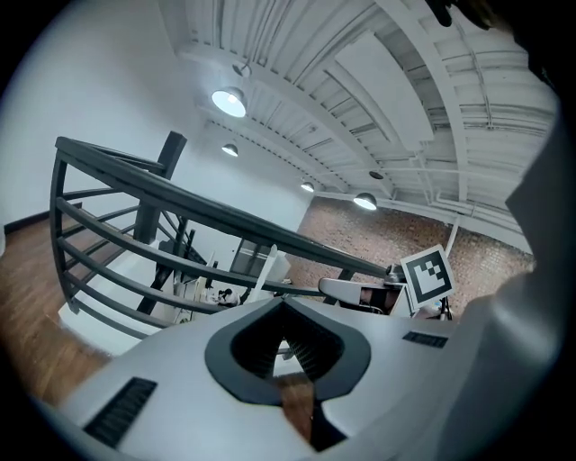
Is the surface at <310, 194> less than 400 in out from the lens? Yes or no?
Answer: yes
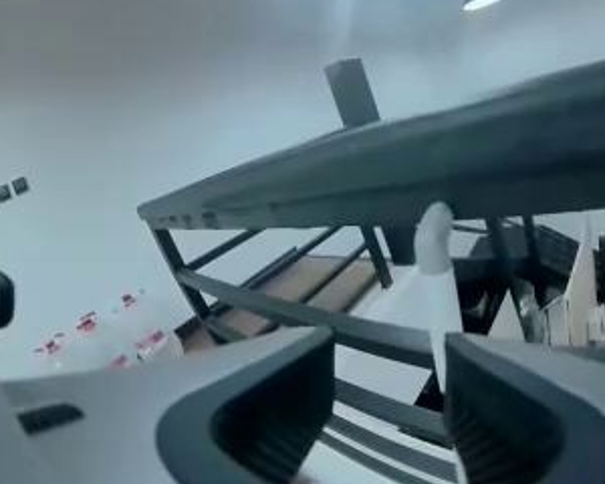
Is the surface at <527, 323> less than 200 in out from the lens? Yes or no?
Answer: yes
